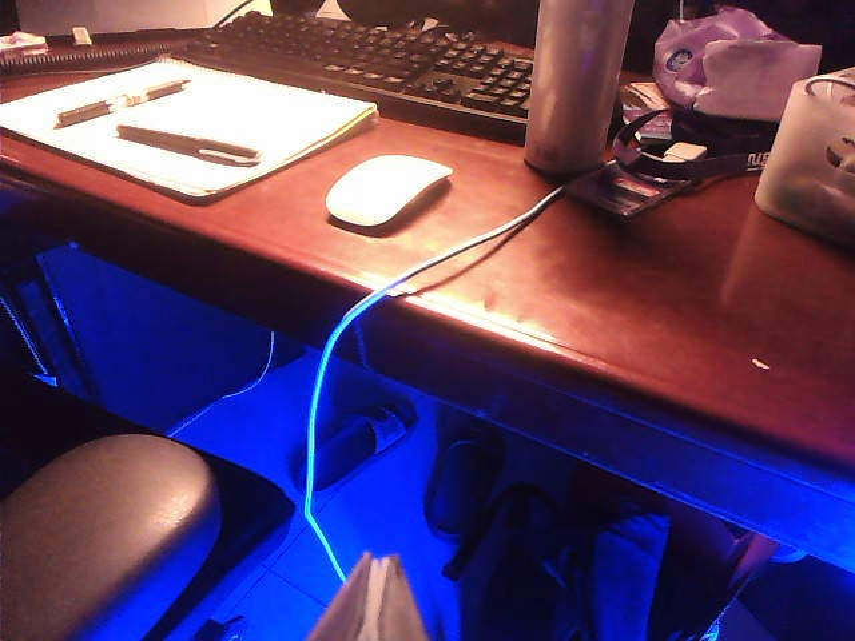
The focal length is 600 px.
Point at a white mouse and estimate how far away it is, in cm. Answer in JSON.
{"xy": [384, 183], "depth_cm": 44.7}
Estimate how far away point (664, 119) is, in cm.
57.6
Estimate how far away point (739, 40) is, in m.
0.510
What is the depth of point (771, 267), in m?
0.384
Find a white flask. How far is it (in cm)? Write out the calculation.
Position in the image: (580, 43)
Edges: (531, 80), (616, 89)
Size in the image = √((616 - 531)² + (89 - 80)²) = 85 px
True size ≈ 6.5 cm
Distance from the camera = focal length × true size / size in the image = 600 × 6.5 / 85 = 45.9 cm
